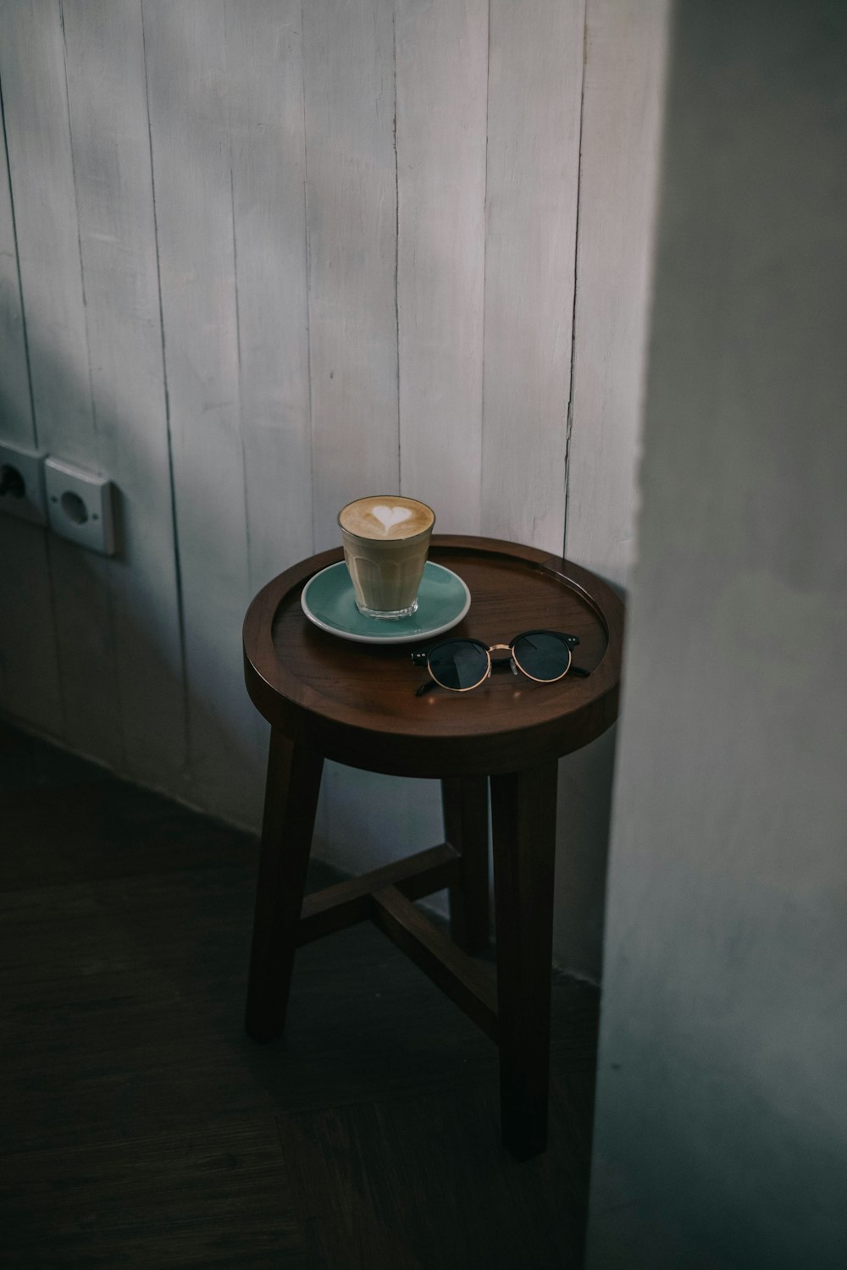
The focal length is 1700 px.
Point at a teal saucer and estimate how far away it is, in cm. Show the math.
Location: (373, 630)
Edge pixels: (302, 607), (468, 606)
Size in the image = √((468 - 302)² + (607 - 606)²) = 166 px
Actual size ≈ 14.5 cm
Distance from the camera = focal length × actual size / size in the image = 1700 × 14.5 / 166 = 148.5 cm
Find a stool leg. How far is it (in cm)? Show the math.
Location: (526, 950)
Edge pixels: (522, 775), (526, 1156)
Size in the image = √((526 - 522)² + (1156 - 775)²) = 381 px
Actual size ≈ 32.4 cm
Distance from the camera = focal length × actual size / size in the image = 1700 × 32.4 / 381 = 144.6 cm
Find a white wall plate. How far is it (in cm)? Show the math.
Location: (80, 505)
Edge pixels: (51, 457), (111, 554)
Size in the image = √((111 - 51)² + (554 - 457)²) = 114 px
Actual size ≈ 12.7 cm
Distance from the camera = focal length × actual size / size in the image = 1700 × 12.7 / 114 = 189.4 cm
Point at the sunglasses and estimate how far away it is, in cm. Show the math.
Location: (478, 662)
Edge pixels: (416, 665), (572, 652)
Size in the image = √((572 - 416)² + (665 - 652)²) = 157 px
Actual size ≈ 12.9 cm
Distance from the camera = focal length × actual size / size in the image = 1700 × 12.9 / 157 = 139.7 cm
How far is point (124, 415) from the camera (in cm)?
182.6
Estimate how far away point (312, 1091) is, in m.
1.604
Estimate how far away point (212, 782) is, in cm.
196.9
